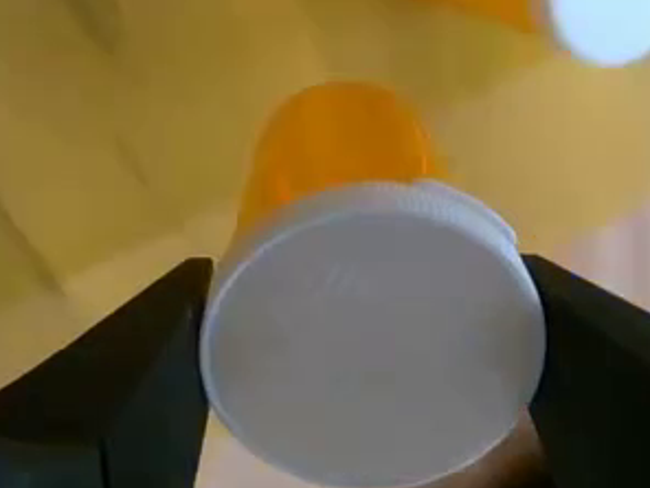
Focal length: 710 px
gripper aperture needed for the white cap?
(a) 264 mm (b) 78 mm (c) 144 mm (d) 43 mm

d

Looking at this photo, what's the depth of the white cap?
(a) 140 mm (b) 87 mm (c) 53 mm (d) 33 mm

b

